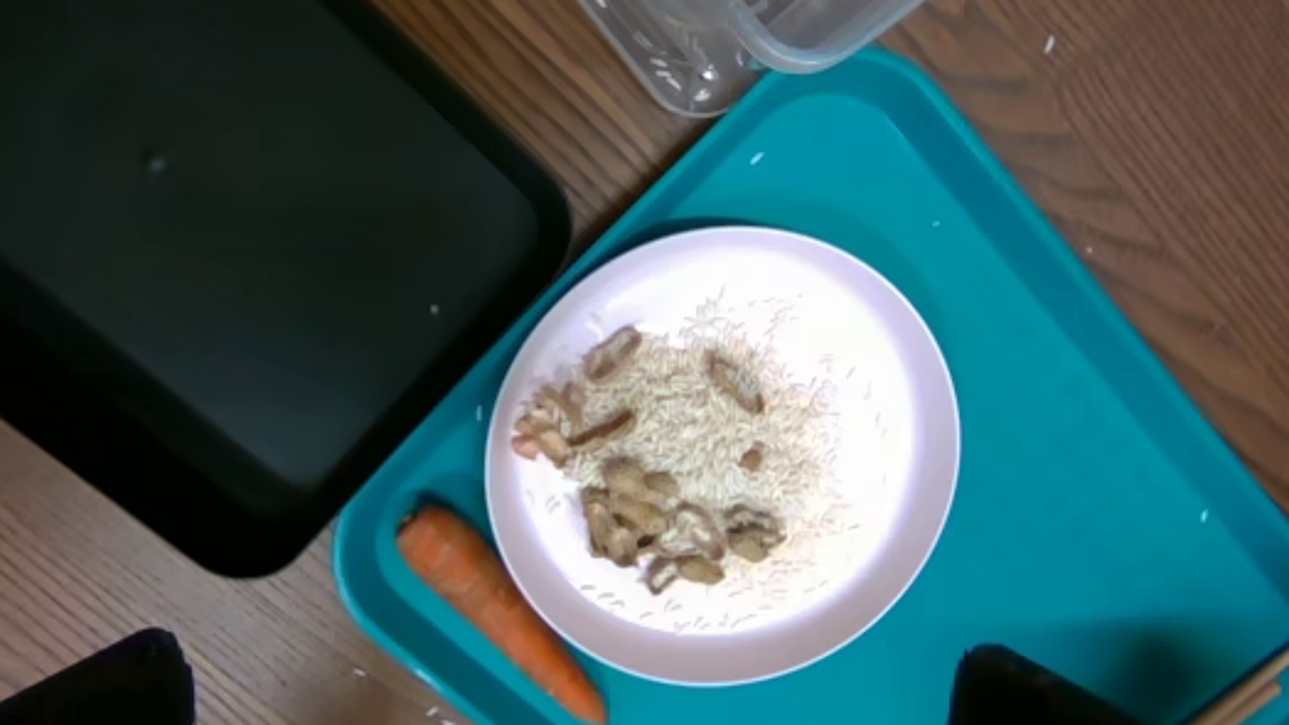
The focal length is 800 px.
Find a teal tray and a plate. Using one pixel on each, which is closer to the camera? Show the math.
Teal tray: pixel (1120, 564), depth ≈ 35.4 cm
Plate: pixel (758, 283), depth ≈ 30.9 cm
Compare the depths: 30.9 < 35.4
Closer to the camera: plate
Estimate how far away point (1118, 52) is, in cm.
30.7
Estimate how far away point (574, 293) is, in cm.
29.7
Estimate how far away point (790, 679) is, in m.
0.355
